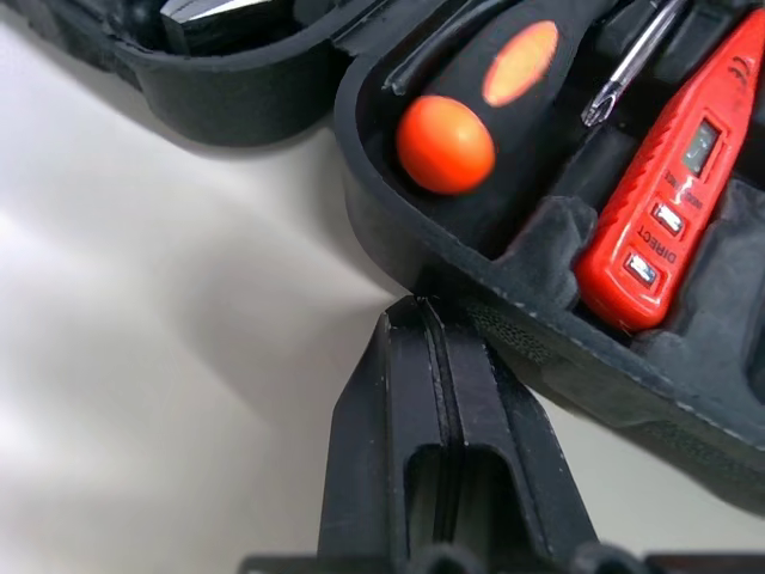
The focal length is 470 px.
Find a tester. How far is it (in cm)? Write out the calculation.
Pixel: (658, 229)
Edge pixels: (641, 145), (724, 186)
Size in pixels = sqrt((724 - 641)^2 + (186 - 145)^2) = 93 px
Real size: about 2.0 cm
Distance = focal length * real size / size in pixels = 470 * 2.0 / 93 = 10.1 cm
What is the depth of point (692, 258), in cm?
9.6
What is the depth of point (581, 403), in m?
0.09
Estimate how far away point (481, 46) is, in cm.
10.5
